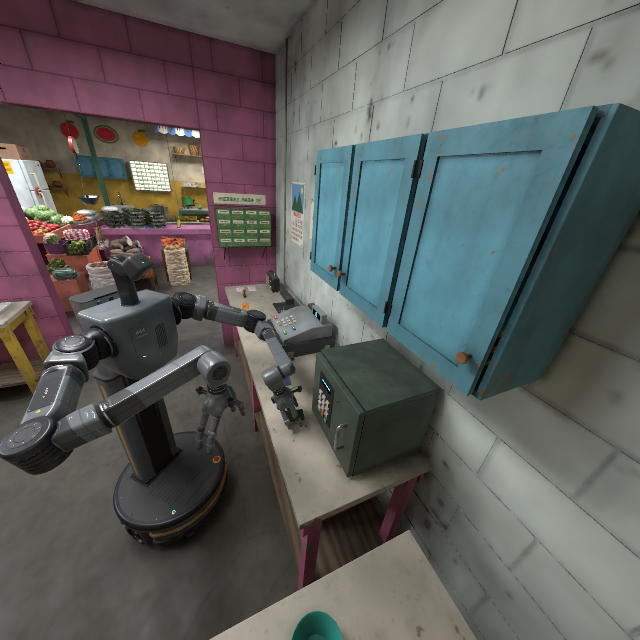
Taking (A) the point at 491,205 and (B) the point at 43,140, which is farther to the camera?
(B) the point at 43,140

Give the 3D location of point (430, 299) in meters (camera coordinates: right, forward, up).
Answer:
(0.290, 0.694, 0.054)

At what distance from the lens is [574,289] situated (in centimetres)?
55.3

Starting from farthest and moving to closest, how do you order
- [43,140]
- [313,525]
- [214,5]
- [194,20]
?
1. [43,140]
2. [194,20]
3. [214,5]
4. [313,525]

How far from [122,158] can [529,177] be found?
9.984 meters

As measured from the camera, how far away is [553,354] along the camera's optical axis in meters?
0.664

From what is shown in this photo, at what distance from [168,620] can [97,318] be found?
4.760 ft

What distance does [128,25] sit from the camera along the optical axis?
185.0cm

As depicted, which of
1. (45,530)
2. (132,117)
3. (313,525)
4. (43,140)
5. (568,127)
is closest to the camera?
(568,127)

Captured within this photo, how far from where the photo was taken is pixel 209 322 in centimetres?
375.2

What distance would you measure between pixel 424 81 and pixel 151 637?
2.546m

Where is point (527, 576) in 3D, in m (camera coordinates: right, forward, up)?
(0.637, 0.812, -0.788)

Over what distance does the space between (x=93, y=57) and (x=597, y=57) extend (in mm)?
2837

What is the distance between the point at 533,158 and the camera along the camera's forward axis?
1.473 ft

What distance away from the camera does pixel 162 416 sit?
1511 mm

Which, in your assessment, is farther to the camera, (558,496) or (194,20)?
(194,20)

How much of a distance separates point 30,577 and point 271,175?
3182 mm

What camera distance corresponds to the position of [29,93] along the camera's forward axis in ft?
5.942

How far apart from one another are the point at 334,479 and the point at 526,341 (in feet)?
2.740

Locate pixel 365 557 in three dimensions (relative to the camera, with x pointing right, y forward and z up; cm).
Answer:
(14.2, 82.4, -74.0)

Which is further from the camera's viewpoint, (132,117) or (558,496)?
(132,117)

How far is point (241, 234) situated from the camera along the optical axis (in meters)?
2.562

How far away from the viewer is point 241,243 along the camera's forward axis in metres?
2.599
